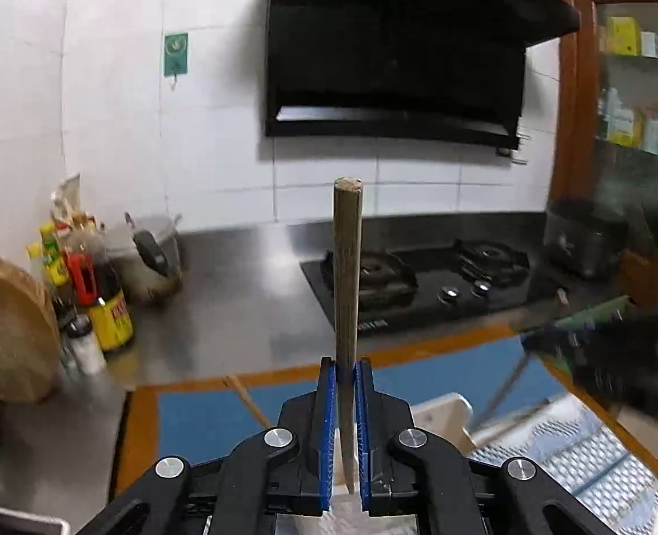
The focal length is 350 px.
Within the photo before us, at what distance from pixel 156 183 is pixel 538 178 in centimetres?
143.8

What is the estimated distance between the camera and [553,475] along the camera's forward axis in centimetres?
34.5

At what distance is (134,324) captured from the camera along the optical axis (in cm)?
74.5

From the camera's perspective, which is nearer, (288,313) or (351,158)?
(288,313)

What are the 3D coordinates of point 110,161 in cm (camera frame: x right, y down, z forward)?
(-63.7, -31.2, 85.0)

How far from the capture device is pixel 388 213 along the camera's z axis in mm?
1162

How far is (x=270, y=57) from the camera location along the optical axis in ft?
2.645

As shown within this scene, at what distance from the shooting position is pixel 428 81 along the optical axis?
938 mm

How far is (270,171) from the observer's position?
1005mm

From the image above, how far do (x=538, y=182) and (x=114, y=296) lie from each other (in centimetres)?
154.7

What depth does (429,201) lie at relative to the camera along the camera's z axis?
3.891 feet

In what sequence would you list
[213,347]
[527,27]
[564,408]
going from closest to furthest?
[564,408] < [213,347] < [527,27]

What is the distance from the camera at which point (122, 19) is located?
688 mm

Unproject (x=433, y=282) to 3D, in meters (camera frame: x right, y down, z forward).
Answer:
(0.294, 0.041, 0.964)

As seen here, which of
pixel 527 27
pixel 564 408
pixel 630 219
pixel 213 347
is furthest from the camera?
pixel 630 219

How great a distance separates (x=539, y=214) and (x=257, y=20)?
4.337 ft

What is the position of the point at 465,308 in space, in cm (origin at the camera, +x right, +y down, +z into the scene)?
(33.9, 10.0, 83.2)

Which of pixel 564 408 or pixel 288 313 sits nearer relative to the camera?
pixel 564 408

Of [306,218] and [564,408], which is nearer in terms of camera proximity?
[564,408]

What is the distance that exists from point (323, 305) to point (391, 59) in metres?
0.721

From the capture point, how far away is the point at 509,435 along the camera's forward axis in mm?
427

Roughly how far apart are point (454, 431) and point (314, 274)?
70.6 cm

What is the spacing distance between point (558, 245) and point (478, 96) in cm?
57.8
